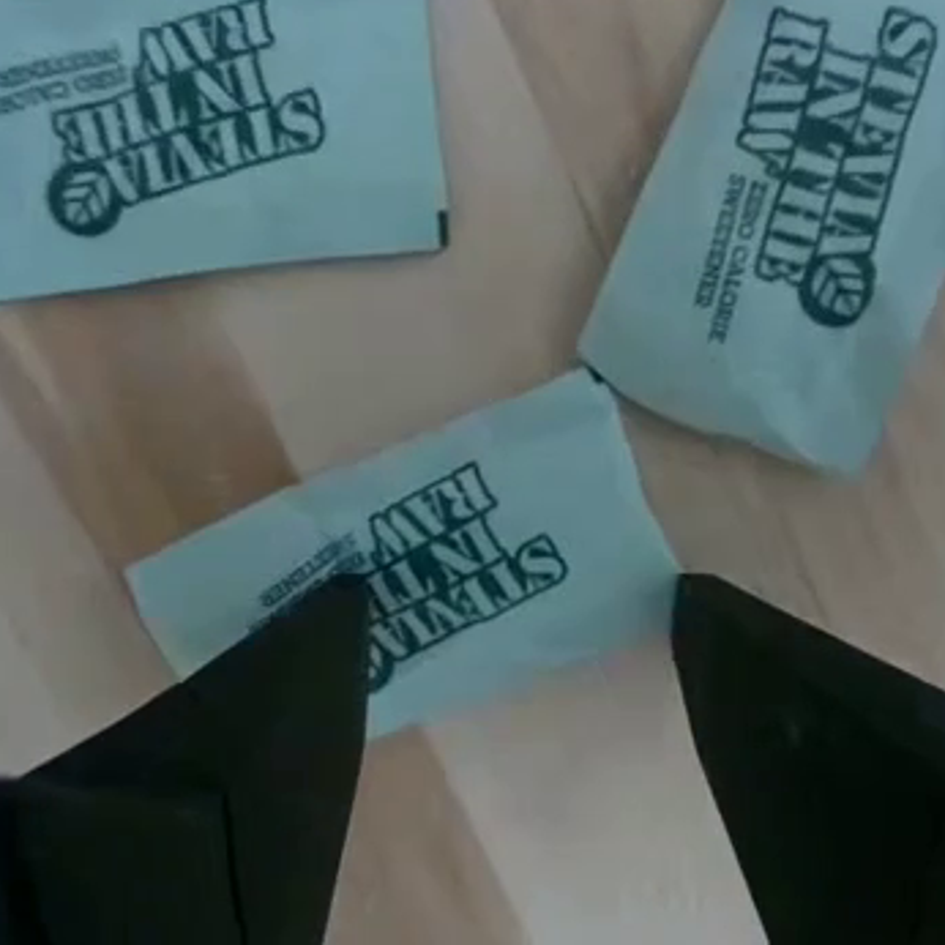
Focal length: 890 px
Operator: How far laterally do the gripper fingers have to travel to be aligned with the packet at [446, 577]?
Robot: 0.4 in to the left
